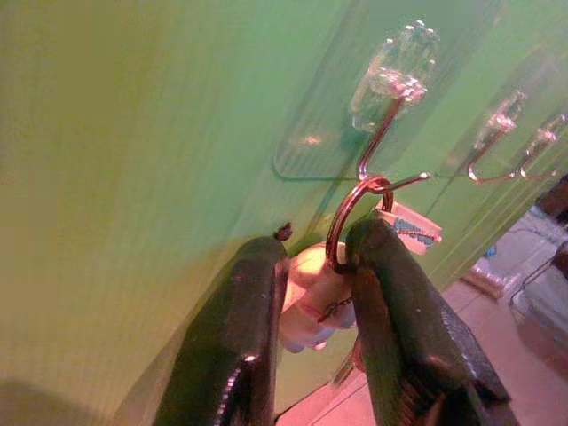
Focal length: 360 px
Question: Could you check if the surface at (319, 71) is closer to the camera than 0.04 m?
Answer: No

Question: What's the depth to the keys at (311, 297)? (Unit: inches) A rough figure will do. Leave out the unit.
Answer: 4

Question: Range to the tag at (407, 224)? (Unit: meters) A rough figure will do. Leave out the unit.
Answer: 0.11

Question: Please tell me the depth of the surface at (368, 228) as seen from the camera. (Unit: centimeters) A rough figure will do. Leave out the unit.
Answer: 9

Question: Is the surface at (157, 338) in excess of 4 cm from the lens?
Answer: Yes

